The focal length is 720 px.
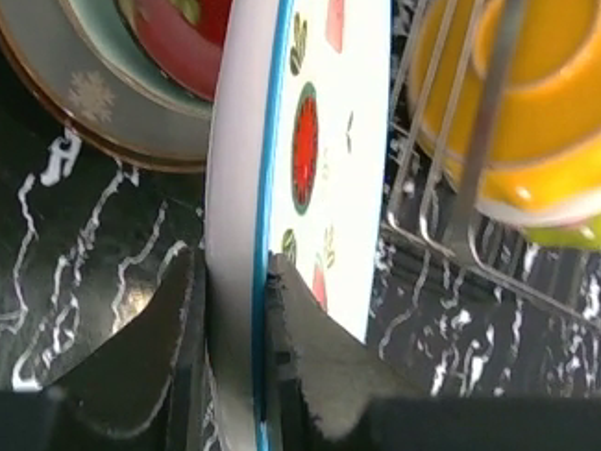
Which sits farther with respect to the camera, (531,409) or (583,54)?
(583,54)

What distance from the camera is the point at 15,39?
0.935 ft

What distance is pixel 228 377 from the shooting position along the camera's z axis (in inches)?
5.25

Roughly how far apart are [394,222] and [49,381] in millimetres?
419

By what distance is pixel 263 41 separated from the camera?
0.398ft

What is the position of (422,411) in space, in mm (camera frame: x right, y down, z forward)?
(7, 10, 42)

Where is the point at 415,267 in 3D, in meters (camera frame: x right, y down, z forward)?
(0.082, 0.029, 0.530)

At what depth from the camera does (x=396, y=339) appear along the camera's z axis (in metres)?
0.53

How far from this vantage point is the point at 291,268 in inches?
5.18

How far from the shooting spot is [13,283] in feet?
1.09

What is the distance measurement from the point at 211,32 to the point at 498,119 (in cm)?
16.3

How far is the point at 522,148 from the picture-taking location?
1.232ft

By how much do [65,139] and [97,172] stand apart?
2.4 cm

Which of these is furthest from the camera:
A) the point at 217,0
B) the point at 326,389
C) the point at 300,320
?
the point at 217,0

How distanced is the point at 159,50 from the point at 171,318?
0.22m

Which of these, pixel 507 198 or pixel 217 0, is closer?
pixel 217 0

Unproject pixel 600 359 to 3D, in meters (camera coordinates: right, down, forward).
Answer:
(0.293, 0.130, 0.738)

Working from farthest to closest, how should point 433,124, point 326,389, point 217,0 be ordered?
point 433,124 > point 217,0 > point 326,389

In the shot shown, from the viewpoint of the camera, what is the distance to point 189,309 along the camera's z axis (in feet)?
0.36

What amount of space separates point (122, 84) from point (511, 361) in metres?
0.44

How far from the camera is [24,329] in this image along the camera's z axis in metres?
0.34

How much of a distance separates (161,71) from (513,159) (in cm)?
18.7

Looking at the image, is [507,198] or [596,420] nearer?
[596,420]
